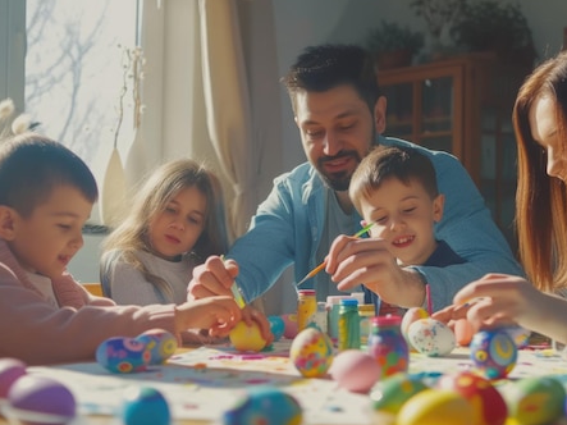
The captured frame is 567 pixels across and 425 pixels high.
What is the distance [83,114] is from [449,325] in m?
2.24

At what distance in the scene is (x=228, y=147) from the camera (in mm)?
3315

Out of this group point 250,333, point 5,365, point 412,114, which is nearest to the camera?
point 5,365

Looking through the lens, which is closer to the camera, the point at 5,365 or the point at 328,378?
the point at 5,365

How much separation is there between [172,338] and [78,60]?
2.37m

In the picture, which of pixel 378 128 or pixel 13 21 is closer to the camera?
pixel 378 128

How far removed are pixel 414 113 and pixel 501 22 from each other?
58cm

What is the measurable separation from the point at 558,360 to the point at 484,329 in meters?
0.12

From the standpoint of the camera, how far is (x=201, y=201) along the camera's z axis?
2308 mm

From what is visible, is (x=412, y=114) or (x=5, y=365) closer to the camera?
(x=5, y=365)

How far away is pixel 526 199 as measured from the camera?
159cm

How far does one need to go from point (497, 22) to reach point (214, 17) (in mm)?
1463

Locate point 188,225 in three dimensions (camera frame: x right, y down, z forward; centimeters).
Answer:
(-24, 3, 228)

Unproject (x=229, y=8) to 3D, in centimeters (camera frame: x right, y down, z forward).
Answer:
(-21, -78, 340)

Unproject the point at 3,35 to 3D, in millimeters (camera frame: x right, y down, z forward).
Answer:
(-945, -598, 2997)

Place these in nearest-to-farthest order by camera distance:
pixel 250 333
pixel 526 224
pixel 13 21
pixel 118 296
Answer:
1. pixel 250 333
2. pixel 526 224
3. pixel 118 296
4. pixel 13 21

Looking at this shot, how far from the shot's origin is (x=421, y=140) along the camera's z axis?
4164 millimetres

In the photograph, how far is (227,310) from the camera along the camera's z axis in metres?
1.30

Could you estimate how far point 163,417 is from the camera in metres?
0.70

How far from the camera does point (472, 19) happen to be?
4.17 m

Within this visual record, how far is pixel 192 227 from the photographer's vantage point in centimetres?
229

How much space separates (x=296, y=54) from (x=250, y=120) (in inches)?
28.6

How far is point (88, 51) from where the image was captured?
10.9ft
